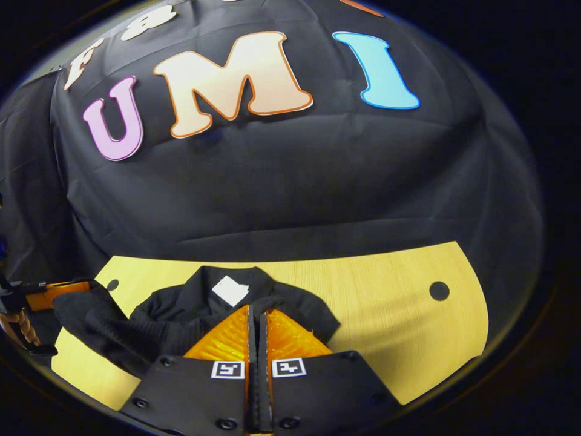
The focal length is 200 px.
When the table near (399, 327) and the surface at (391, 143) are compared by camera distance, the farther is the surface at (391, 143).
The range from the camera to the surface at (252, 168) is 48.5 centimeters.
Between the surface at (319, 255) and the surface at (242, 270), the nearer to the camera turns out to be the surface at (242, 270).
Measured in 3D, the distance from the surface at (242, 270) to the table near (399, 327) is 33.8 centimeters.
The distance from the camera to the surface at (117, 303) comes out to 31.6 centimeters.
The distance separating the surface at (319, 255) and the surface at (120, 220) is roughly 77.6 centimeters.
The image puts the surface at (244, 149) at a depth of 45.5 centimeters.
